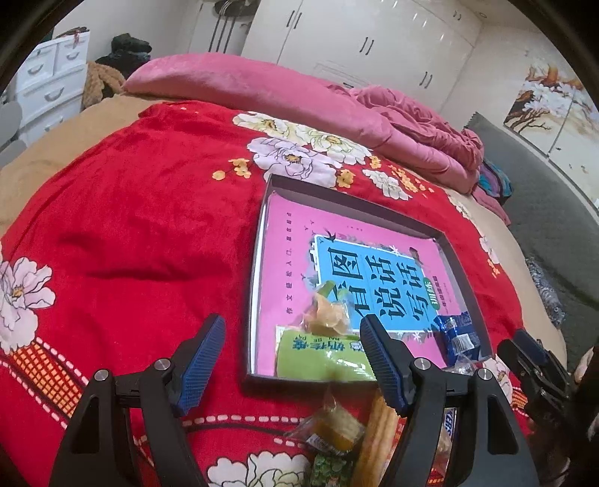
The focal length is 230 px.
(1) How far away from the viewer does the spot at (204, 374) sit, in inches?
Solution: about 3.2 in
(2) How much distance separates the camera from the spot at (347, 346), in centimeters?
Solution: about 15.5 cm
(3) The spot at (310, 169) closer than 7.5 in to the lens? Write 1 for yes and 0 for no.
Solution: 0
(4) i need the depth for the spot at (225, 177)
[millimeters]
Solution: about 278 mm
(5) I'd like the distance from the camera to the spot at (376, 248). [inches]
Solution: about 11.3 in
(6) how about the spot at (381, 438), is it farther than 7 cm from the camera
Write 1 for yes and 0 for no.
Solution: 1
